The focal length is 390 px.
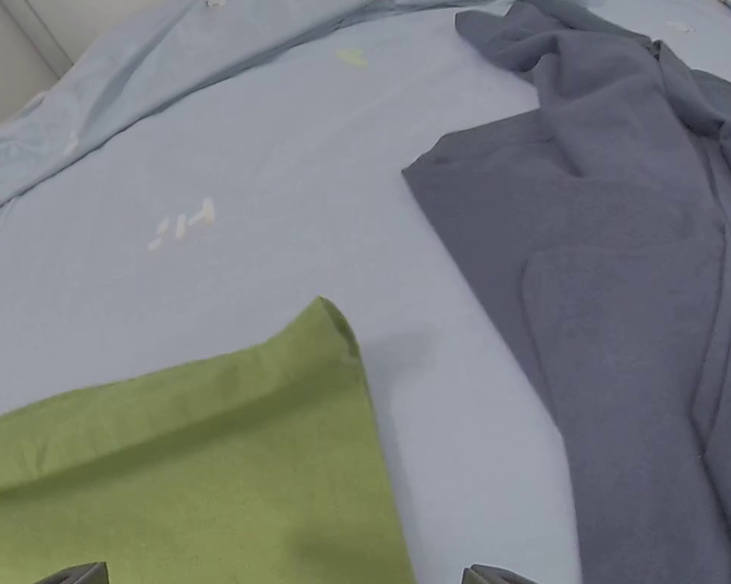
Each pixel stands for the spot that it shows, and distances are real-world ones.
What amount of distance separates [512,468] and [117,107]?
1.622ft

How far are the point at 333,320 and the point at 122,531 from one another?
12.6 centimetres

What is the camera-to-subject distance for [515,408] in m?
0.138

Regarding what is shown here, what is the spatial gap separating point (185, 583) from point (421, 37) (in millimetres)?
444

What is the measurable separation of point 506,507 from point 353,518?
0.053m

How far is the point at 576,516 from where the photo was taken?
4.38 inches

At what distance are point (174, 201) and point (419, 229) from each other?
0.571 feet

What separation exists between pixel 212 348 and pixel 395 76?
260 millimetres

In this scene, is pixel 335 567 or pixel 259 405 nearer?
pixel 335 567

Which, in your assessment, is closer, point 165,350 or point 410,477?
point 410,477

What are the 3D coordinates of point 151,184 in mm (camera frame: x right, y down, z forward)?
(-165, -94, 283)

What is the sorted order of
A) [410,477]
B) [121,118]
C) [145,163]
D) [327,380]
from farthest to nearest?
[121,118] → [145,163] → [327,380] → [410,477]

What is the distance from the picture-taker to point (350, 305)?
6.92 inches

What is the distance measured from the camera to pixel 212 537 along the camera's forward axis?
115 mm

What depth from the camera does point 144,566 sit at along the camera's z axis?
4.29 inches

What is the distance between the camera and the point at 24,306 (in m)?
0.230

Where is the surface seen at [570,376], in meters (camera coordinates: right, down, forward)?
(0.077, 0.028, 0.138)

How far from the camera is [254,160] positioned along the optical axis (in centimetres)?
26.5

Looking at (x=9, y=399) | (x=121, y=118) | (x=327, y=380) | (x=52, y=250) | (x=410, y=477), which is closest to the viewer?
(x=410, y=477)

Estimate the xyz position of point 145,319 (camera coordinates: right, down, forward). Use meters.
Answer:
(-0.121, 0.011, 0.193)

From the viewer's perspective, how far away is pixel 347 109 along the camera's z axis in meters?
0.285

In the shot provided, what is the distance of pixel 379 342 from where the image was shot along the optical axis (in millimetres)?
162

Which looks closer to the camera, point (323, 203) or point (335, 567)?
point (335, 567)
